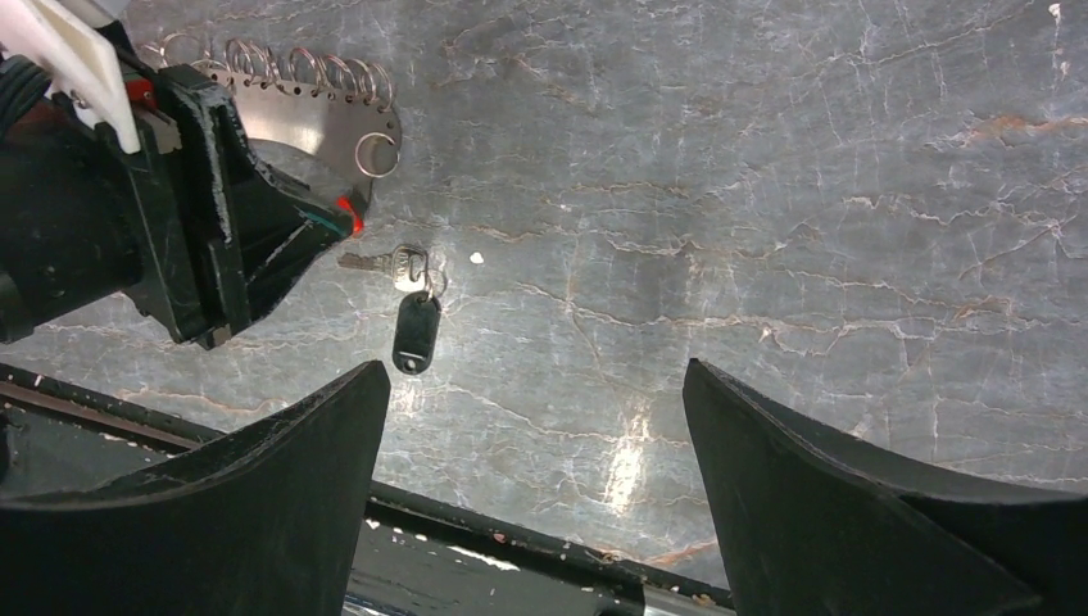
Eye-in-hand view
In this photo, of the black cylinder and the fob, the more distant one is the fob.
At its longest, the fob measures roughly five centimetres.
